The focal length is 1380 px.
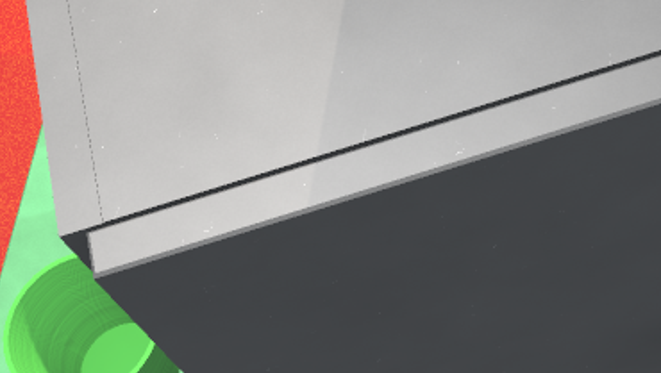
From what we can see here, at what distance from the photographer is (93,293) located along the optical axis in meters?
0.832

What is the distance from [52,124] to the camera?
1.285ft

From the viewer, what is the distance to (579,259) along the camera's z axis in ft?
1.412

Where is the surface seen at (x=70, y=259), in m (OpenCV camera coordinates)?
(-0.147, 0.041, 0.804)

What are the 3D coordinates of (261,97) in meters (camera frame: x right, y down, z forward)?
(-0.019, -0.025, 0.381)

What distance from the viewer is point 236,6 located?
39.7cm

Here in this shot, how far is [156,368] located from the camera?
0.788 metres

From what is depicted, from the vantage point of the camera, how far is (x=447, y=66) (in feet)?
1.224

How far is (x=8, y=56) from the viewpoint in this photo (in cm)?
177.2

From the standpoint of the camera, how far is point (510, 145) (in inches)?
14.11

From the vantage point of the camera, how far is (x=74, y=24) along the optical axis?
16.01 inches
